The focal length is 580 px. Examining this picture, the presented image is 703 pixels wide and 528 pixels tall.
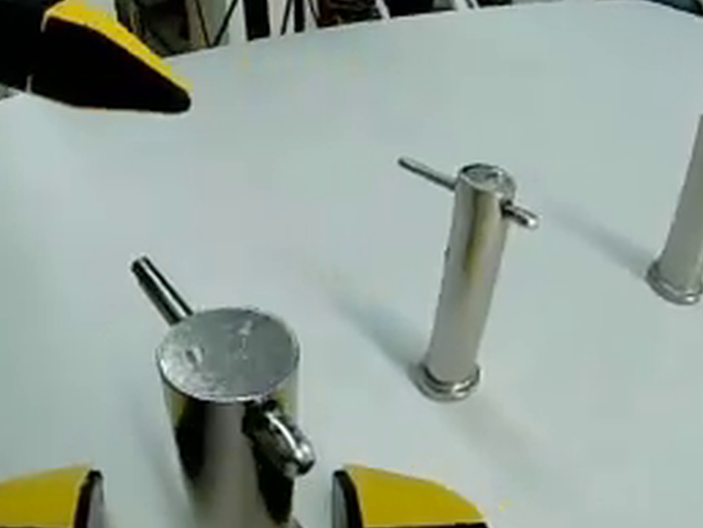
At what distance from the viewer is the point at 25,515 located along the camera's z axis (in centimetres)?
8.0

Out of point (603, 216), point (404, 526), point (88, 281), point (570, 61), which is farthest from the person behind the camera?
point (570, 61)

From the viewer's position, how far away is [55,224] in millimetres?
217

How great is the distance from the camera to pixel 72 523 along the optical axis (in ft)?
0.265

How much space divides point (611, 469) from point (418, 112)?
0.794 feet

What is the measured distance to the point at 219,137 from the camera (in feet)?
0.959

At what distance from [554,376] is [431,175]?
0.239ft

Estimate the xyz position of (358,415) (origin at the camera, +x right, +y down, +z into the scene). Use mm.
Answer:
(3, 39, 149)

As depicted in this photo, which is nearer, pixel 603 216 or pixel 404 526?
pixel 404 526

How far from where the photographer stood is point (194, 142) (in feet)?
0.941

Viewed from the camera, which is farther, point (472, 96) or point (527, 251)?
point (472, 96)

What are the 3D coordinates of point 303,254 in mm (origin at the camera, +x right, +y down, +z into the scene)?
(-17, -3, 208)

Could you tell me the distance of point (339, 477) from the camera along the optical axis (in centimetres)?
10.9

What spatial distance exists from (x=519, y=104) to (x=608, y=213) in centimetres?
13.4

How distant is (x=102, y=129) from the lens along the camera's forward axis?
302 millimetres

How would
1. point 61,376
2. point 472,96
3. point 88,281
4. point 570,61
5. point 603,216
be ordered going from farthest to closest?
point 570,61 > point 472,96 > point 603,216 > point 88,281 > point 61,376

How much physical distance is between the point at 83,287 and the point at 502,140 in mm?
225

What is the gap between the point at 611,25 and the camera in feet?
2.023

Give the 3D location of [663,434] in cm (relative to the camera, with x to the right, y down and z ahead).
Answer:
(9.2, 4.8, 14.3)

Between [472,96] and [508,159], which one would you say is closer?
[508,159]

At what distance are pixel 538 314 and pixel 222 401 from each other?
0.457 feet

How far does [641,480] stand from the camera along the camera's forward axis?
5.16 inches

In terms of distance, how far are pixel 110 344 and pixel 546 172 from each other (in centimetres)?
21.3
